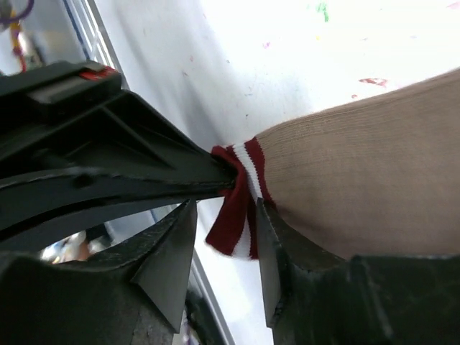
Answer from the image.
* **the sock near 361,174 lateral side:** Right
